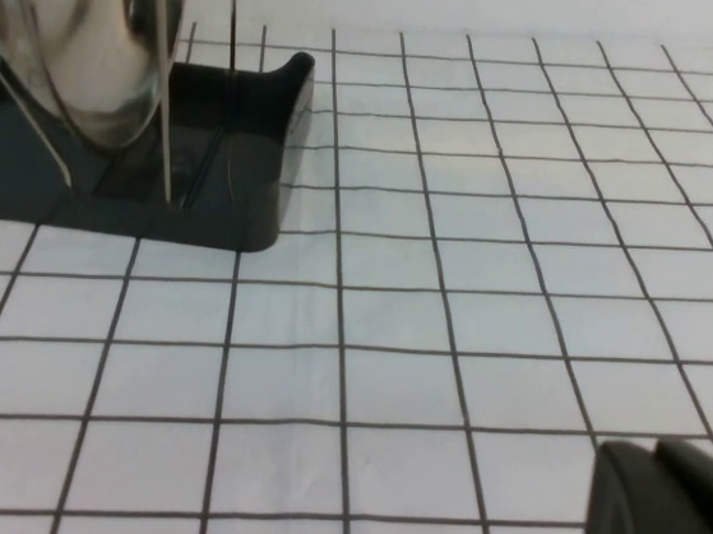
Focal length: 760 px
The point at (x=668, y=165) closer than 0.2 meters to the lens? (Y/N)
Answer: N
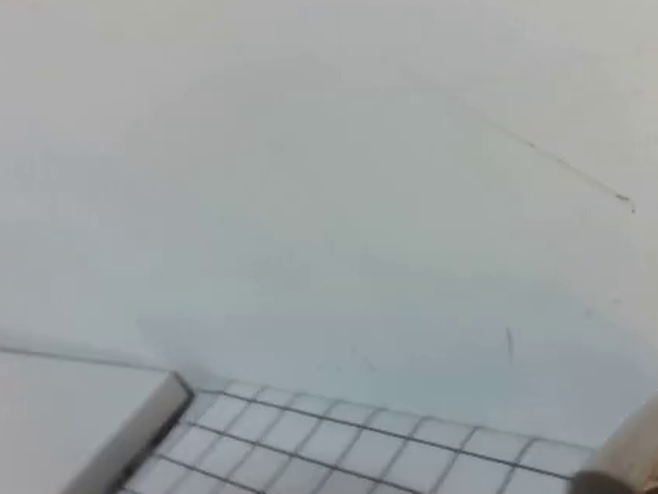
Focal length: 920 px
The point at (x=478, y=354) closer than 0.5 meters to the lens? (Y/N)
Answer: N
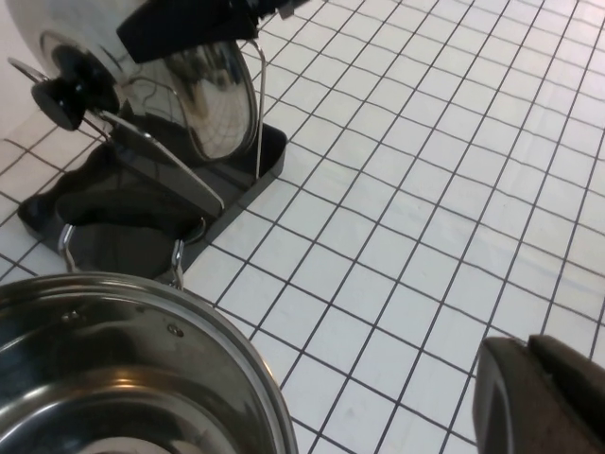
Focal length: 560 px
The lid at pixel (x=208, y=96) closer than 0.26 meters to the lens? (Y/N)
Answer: N
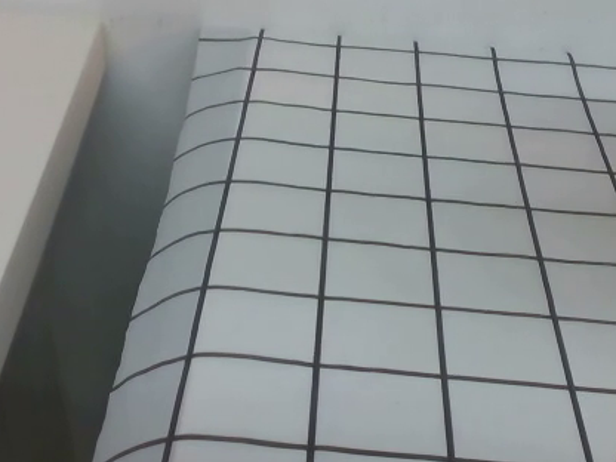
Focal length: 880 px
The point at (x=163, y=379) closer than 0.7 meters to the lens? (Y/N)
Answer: Y
